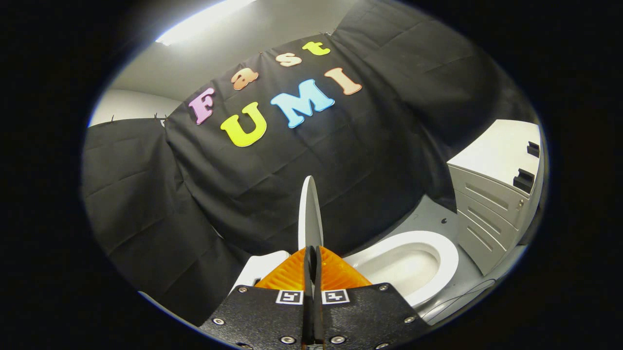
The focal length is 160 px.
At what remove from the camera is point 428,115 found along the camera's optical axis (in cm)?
75.7

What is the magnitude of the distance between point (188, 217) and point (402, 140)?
158.6 centimetres

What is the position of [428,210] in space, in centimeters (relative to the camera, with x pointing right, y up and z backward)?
(86.5, -25.9, -100.9)

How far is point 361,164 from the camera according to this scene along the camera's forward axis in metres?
1.033

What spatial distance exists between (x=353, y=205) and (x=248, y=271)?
2.657ft

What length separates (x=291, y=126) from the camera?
0.955 metres

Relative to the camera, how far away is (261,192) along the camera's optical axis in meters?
0.952

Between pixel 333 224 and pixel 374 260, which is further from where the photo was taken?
pixel 333 224

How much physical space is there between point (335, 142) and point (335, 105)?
312 millimetres

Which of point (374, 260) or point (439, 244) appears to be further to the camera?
point (374, 260)

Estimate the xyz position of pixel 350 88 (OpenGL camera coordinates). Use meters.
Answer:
(0.244, 0.775, -0.954)

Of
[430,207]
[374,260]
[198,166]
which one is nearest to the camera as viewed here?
[374,260]

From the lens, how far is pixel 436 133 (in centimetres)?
78.4

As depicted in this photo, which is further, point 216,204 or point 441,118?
point 216,204

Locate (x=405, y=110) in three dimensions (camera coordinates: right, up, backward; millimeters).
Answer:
(611, 563, -881)

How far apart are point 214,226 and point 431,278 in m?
1.189

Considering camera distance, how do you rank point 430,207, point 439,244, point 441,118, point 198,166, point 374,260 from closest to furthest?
1. point 439,244
2. point 374,260
3. point 441,118
4. point 198,166
5. point 430,207

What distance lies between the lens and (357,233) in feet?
3.575

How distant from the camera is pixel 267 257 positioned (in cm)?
49.4

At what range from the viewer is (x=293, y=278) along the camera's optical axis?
0.289ft

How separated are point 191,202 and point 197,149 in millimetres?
420

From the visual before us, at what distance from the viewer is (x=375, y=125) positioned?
1.010 metres

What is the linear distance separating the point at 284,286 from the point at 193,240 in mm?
1013
